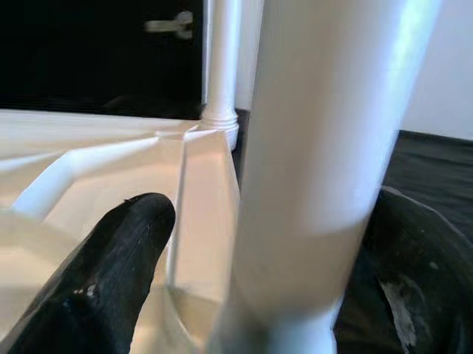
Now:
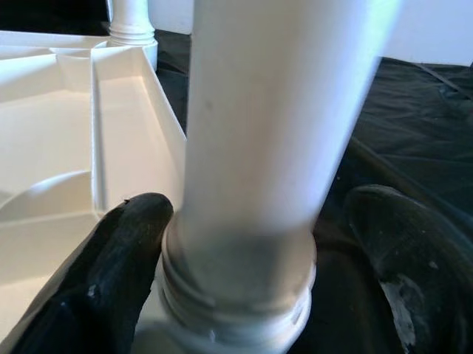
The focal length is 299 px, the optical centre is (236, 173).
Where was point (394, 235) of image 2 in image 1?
on the gripper
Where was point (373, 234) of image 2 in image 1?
on the gripper
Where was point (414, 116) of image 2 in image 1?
out of view
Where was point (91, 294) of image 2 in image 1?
on the gripper
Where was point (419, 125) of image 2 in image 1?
out of view
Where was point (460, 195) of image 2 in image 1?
out of view
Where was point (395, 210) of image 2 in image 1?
on the gripper
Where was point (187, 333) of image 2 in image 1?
out of view
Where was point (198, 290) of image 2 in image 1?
out of view
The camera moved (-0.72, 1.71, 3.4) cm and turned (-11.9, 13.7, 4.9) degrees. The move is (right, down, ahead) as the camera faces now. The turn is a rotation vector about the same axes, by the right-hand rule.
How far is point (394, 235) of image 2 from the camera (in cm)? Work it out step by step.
Same point in image 1: it moves with the camera, so can't triangulate
Estimated depth ≈ 7.4 cm
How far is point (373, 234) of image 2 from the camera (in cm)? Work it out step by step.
Same point in image 1: it moves with the camera, so can't triangulate
Estimated depth ≈ 8.1 cm
